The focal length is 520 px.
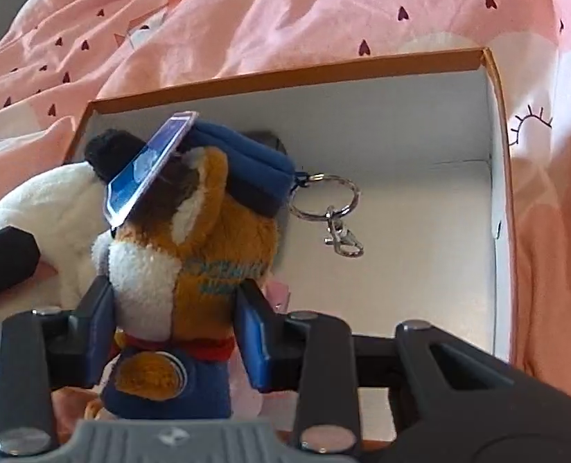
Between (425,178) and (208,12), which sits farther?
(208,12)

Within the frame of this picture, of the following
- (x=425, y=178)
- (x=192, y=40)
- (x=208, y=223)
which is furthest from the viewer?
(x=192, y=40)

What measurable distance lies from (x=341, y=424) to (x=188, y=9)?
52.5cm

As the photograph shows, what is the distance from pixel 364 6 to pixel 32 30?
454mm

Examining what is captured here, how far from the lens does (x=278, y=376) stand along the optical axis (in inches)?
3.69

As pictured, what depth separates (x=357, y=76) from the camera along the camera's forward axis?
1.028 ft

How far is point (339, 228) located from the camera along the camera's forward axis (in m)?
0.387

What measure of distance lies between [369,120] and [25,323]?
0.298m

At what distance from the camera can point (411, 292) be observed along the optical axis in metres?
0.347

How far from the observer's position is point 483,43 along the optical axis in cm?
37.4

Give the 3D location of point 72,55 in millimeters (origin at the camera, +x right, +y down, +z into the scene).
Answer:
(-255, -213, 566)

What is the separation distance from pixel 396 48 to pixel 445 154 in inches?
3.73

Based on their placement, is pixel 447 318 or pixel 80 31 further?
pixel 80 31

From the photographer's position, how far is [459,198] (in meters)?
0.364

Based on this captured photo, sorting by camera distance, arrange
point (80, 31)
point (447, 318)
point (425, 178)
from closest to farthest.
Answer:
point (447, 318) < point (425, 178) < point (80, 31)

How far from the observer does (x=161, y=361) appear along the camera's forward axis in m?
0.123

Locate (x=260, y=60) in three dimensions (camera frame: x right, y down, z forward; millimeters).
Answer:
(-19, -146, 431)

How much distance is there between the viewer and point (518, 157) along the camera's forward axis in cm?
35.9

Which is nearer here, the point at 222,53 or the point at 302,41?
the point at 302,41

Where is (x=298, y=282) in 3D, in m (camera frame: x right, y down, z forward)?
(0.010, 0.037, 0.377)

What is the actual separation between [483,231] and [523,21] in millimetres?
180

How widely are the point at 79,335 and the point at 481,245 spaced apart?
30.7cm

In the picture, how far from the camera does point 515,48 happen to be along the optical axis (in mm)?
375
